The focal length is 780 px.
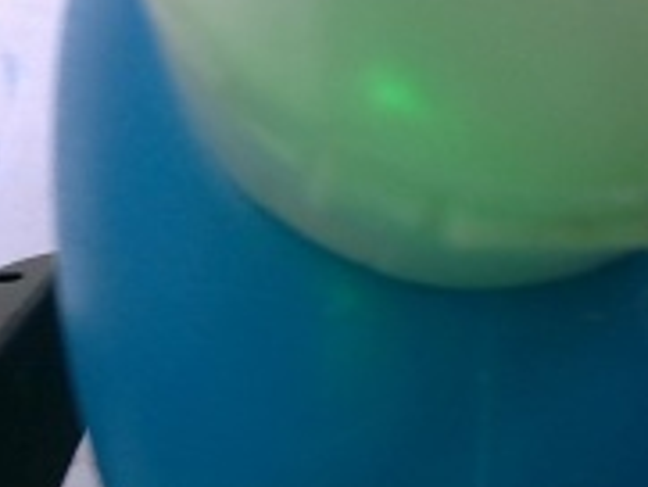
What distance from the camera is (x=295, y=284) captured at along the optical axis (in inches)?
2.38

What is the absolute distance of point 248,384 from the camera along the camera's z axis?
2.42 inches

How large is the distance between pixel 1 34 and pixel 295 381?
206mm

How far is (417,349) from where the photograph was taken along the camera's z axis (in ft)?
0.20

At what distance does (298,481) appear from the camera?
61 mm

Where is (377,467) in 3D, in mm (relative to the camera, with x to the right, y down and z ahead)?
(4, 18, 61)

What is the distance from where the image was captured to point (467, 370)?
6.1 cm

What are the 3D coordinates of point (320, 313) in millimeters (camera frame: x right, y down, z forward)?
(0, 5, 60)

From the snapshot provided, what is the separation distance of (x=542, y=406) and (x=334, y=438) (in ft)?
0.06

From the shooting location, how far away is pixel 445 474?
6.1 centimetres

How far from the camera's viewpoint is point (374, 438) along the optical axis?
60 millimetres

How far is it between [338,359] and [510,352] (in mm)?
14

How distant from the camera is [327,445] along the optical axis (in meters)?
0.06

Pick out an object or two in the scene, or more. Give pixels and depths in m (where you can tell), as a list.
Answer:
- bottle [424, 445]: 0.061 m
- cap [531, 30]
